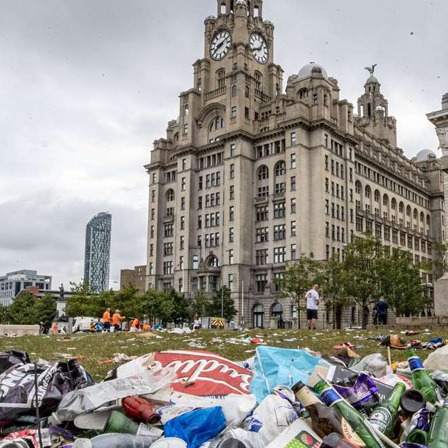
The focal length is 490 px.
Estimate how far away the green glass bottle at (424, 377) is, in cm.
341.0
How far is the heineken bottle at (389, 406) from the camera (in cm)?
280.9
